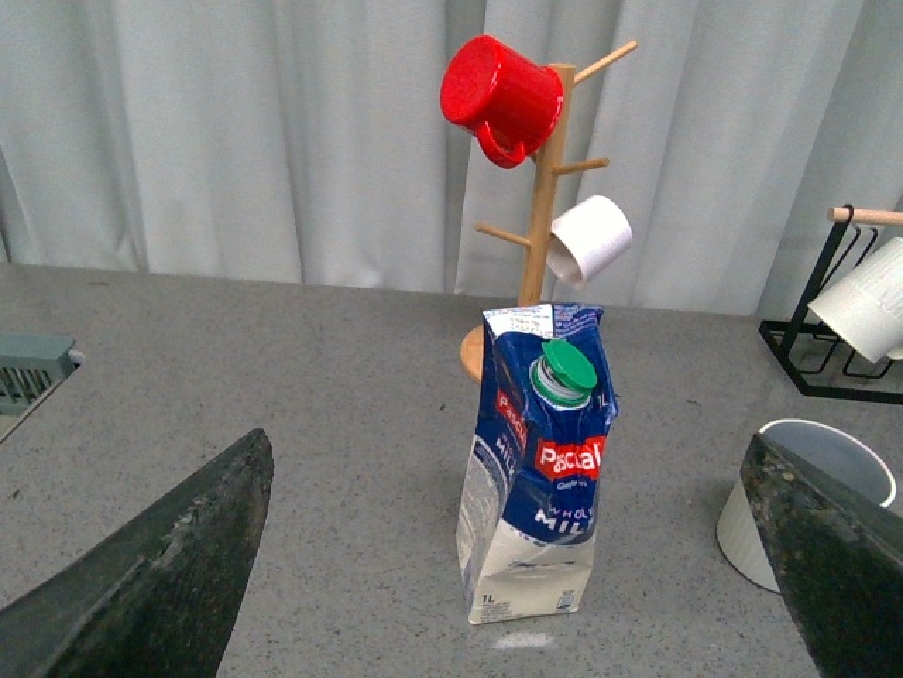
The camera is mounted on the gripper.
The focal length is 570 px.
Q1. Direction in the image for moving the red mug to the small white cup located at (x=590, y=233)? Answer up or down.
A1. down

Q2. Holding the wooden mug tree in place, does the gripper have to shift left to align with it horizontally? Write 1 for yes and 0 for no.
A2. 0

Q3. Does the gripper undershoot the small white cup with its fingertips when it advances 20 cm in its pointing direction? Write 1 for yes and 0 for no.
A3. 1

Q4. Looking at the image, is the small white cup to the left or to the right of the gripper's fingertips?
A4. right

